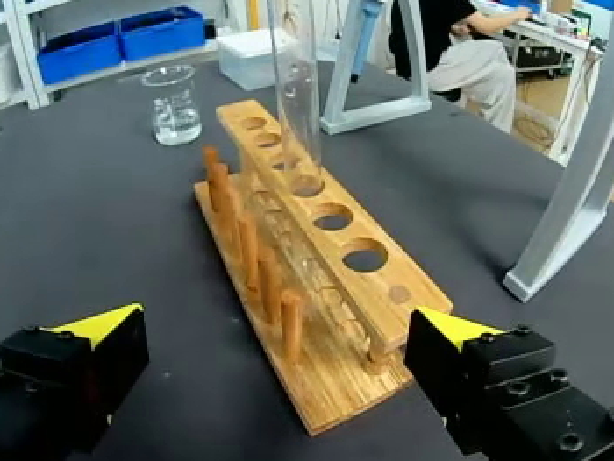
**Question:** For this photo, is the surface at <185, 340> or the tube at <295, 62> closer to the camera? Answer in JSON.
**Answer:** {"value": "tube at <295, 62>"}

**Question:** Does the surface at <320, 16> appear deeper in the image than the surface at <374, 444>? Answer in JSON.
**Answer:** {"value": true}

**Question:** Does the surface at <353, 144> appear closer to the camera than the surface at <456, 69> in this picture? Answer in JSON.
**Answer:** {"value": true}

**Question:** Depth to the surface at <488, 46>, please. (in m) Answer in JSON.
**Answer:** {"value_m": 1.422}

